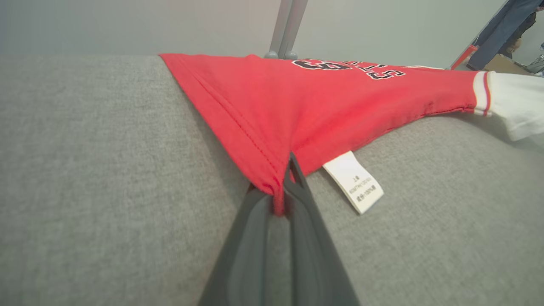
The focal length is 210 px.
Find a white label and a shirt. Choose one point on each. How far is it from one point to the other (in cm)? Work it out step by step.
White label: at (353, 182), depth ≈ 11.3 cm
Shirt: at (323, 98), depth ≈ 15.4 cm
Difference in the image plane ≈ 5.6 cm
Depth difference = 15.4 - 11.3 = 4.1 cm
Distance = √(difference in the image plane² + depth difference²) = √(5.6² + 4.1²) = 6.9 cm
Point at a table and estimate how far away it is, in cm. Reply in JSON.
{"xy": [84, 170], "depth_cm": 8.6}
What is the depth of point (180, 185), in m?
0.09
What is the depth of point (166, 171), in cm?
9.5
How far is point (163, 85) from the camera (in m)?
0.14
